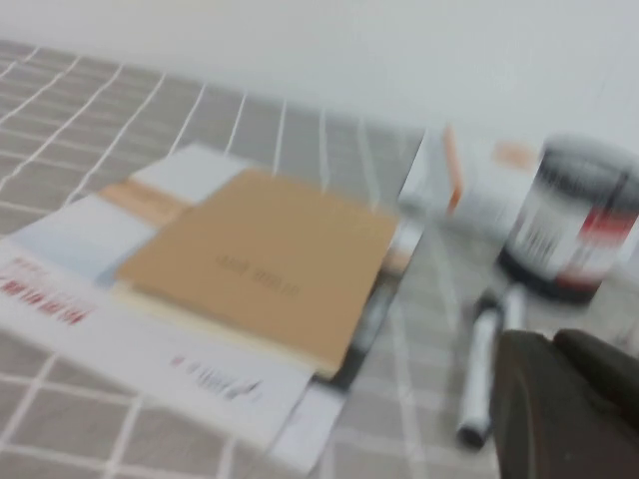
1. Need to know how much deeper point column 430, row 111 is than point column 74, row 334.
roughly 44.3 cm
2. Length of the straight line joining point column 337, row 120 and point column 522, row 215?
roughly 33.1 cm
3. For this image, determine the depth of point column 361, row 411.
roughly 33.6 cm
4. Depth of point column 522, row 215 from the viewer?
roughly 49.2 cm
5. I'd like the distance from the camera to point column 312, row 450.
roughly 30.3 cm
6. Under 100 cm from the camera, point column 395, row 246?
yes
